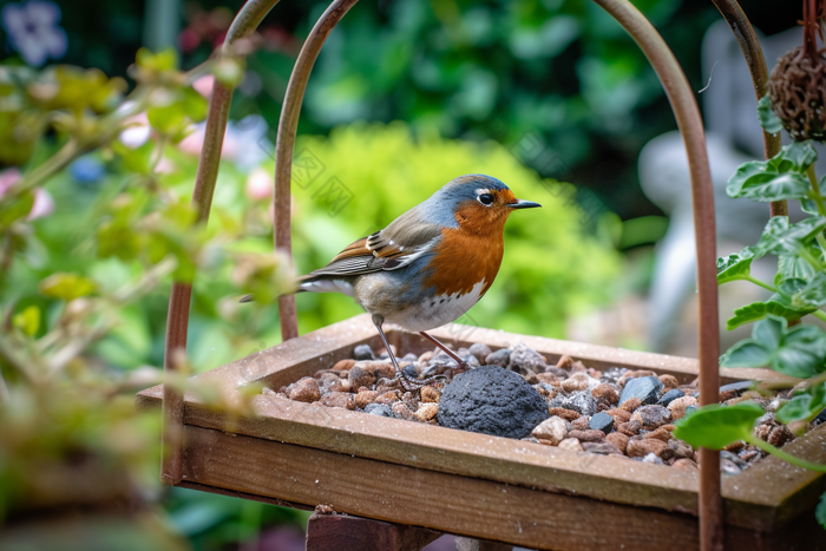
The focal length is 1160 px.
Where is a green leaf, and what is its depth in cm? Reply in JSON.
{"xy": [719, 425], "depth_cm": 46.7}
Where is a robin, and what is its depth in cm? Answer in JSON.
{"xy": [426, 260], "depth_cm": 64.1}
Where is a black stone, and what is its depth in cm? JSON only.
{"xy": [492, 404], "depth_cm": 57.0}
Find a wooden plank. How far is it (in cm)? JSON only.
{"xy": [464, 444], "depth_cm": 53.0}
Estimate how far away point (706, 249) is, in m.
0.47
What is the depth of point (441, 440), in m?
0.53
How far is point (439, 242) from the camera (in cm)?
64.4
